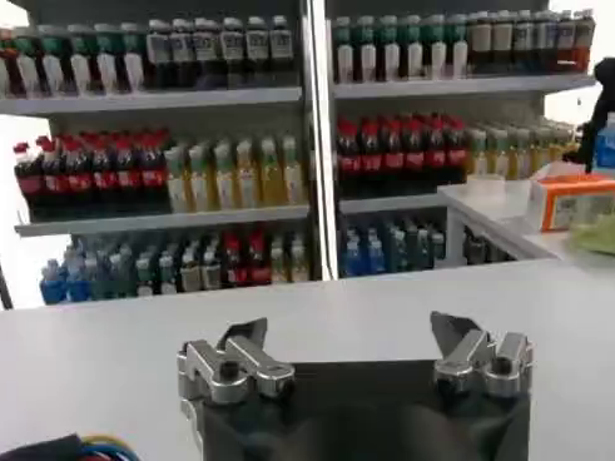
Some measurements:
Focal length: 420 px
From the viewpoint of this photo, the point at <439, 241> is 138 cm away.
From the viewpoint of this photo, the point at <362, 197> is 132 cm away.
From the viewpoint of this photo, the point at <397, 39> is 127 cm away.
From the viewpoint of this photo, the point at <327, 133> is 116 cm away.
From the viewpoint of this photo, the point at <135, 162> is 131 cm away.
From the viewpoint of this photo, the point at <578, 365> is 38 cm away.
